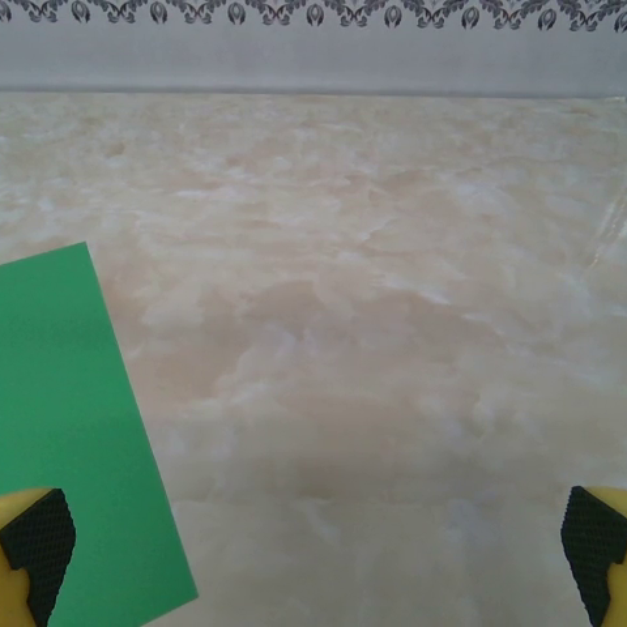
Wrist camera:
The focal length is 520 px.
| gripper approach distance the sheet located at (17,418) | 3.7in |
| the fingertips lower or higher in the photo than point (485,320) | lower |
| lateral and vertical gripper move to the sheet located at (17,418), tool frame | 4.6in to the left, 1.9in down |
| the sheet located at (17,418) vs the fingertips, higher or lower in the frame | higher |
